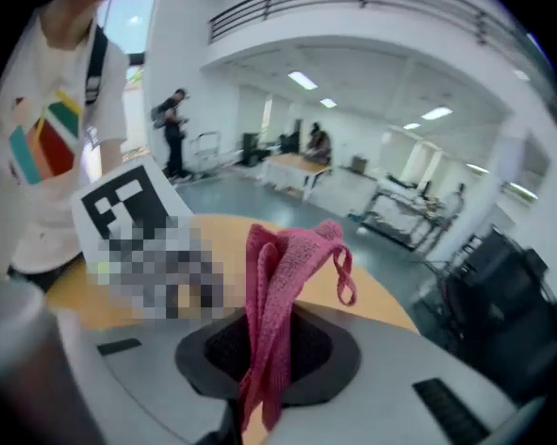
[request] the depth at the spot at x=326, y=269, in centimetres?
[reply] Somewhere near 32.5 cm.
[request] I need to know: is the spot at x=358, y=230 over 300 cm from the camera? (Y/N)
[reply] N
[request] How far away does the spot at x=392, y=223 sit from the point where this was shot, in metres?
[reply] Its depth is about 2.020 m.
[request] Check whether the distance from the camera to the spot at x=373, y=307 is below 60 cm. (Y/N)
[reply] Y
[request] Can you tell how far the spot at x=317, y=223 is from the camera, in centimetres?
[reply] Close to 217.2 cm.
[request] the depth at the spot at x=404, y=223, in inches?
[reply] It's about 74.1 in away.
